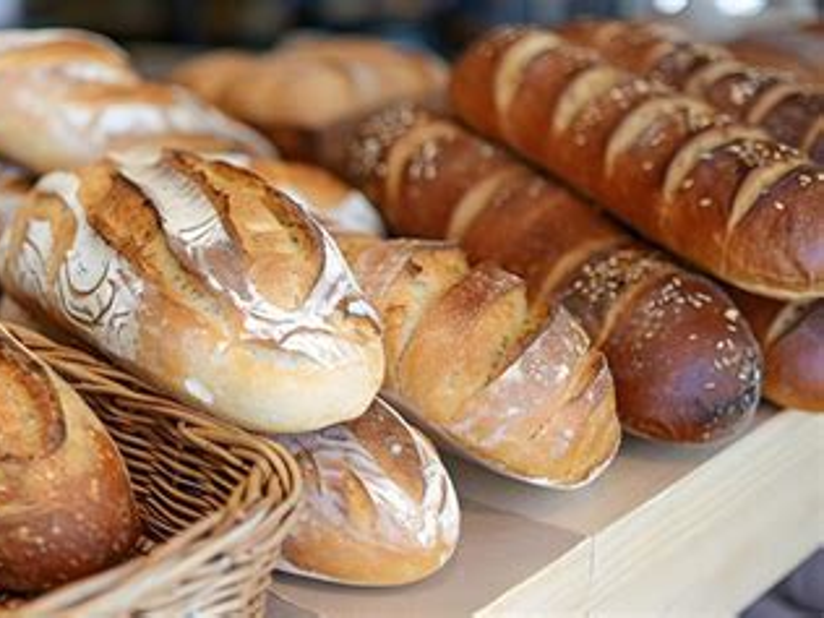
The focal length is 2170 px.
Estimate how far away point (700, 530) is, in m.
1.229
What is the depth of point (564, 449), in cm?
115.2
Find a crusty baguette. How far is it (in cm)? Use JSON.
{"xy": [569, 267], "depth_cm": 131.6}
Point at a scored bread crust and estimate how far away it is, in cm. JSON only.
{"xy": [199, 288], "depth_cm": 109.1}
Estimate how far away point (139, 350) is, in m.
1.106
